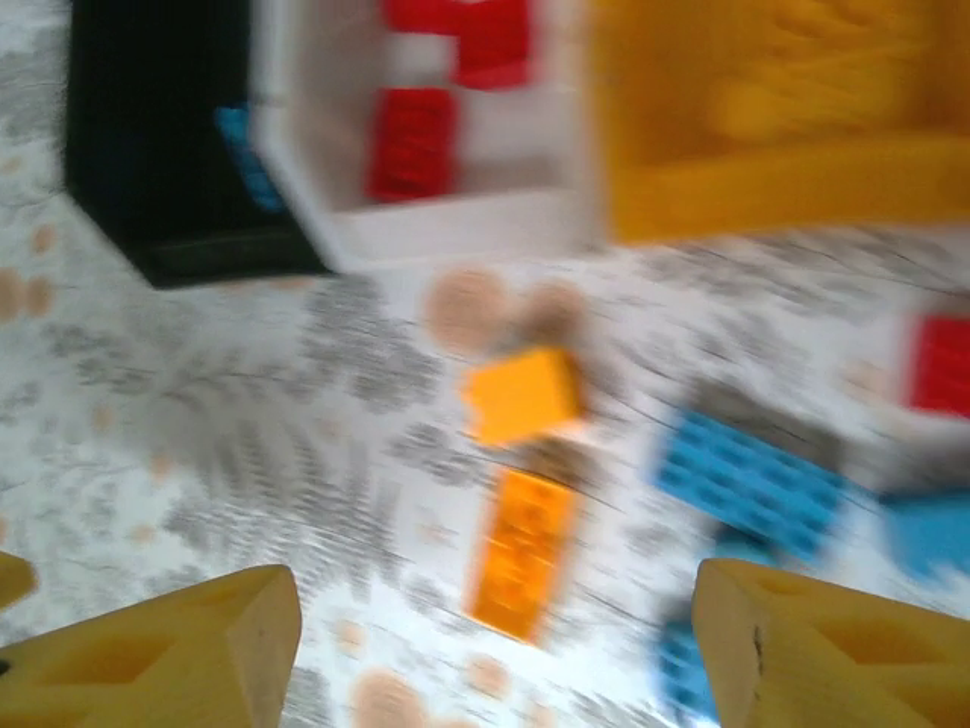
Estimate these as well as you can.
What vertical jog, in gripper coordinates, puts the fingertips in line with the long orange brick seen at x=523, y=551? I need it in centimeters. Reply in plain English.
The up/down offset of the long orange brick seen at x=523, y=551 from the tool axis, in the gripper's frame, is 9.5cm down.
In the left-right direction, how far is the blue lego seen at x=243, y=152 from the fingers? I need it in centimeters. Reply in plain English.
Compared with the fingertips, the blue lego seen at x=243, y=152 sits off to the side by 12.1cm to the left.
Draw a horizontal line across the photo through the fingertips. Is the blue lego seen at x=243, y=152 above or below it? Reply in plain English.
The blue lego seen at x=243, y=152 appears above the fingertips in the photo.
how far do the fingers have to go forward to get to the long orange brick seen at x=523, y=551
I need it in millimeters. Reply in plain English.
The remaining forward travel before the fingers are even with the long orange brick seen at x=523, y=551 is 112mm.
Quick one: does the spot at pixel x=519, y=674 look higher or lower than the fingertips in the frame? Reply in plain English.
In the frame, the spot at pixel x=519, y=674 appears lower than the fingertips.
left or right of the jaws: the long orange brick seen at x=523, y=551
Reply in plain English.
Compared with the jaws, the long orange brick seen at x=523, y=551 is off to the right.
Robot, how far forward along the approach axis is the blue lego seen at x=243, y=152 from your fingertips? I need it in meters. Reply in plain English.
For the fingertips to be even with the blue lego seen at x=243, y=152, the arm must advance 0.239m.
